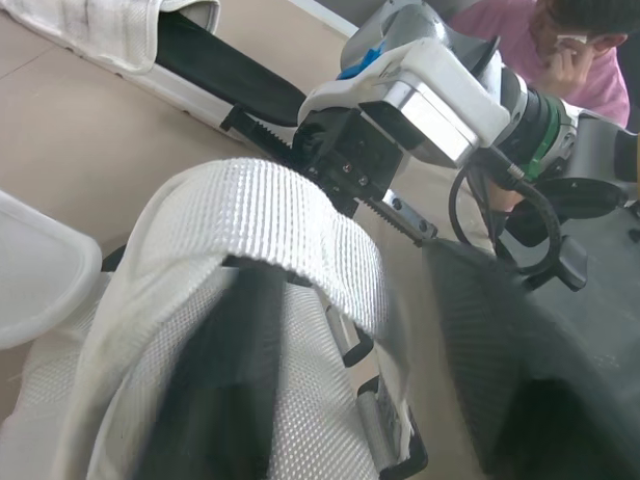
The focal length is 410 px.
Measured point to point, the person at (578, 53) and point (374, 73) are 31.6 in apart.
The scene depth at the person at (578, 53) is 29.7 in.
The range from the camera to point (256, 106) is 11.8 in.
Seen from the camera, point (209, 193) lies at a depth of 3.1 in.
Point (17, 167) appears at a camera distance of 8.0 in.
Measured point to point, point (341, 131) and point (17, 167) are 6.4 in apart.
